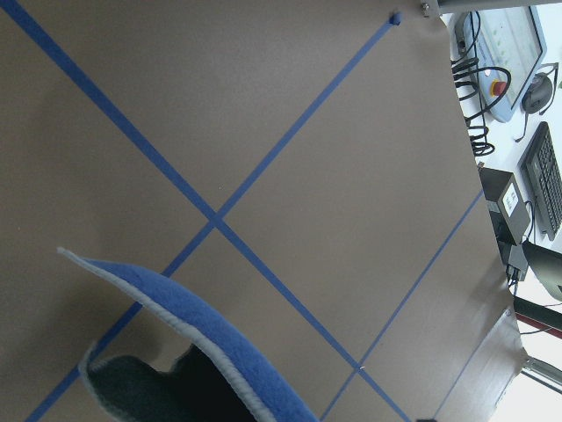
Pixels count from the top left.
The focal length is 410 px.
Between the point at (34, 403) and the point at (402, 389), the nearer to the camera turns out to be the point at (34, 403).
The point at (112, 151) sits 0.334 m from the camera.
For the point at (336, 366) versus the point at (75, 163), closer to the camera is the point at (75, 163).
